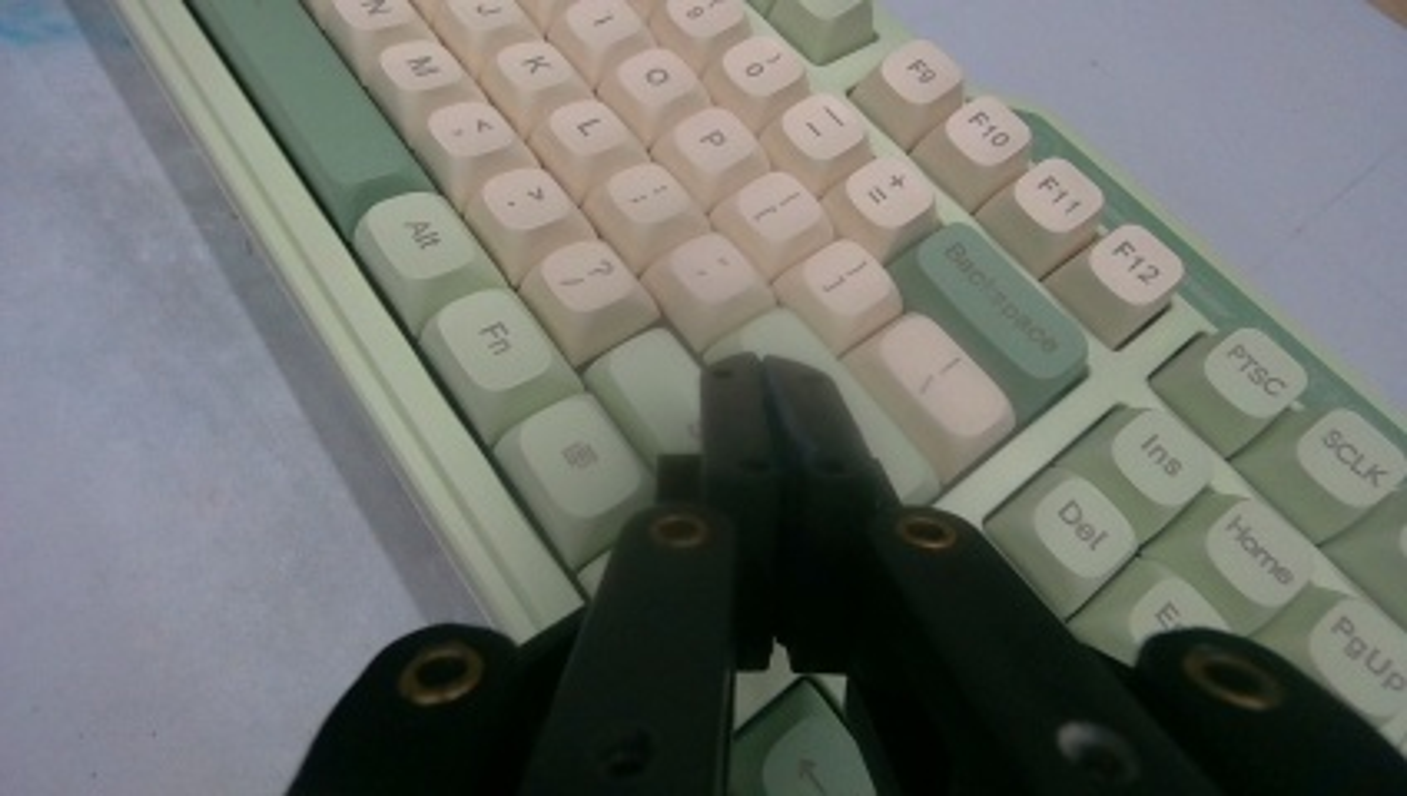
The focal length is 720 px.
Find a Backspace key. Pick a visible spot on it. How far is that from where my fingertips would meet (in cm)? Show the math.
Where the fingertips would meet: pixel (758, 440), depth: about 11.2 cm
Backspace key: pixel (993, 313), depth: about 12.4 cm
Forward = object depth - fingertip depth = 12.4 - 11.2 = 1.2 cm
Right of the fingertips: about 4.2 cm
Down from the fingertips: about -2.1 cm
Straight-line distance = sqrt(forward^2 + right^2 + down^2) = sqrt(1.2^2 + 4.2^2 + (-2.1)^2) = 4.8 cm
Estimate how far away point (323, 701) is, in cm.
10.9
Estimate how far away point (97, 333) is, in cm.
13.0
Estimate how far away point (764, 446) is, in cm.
8.1
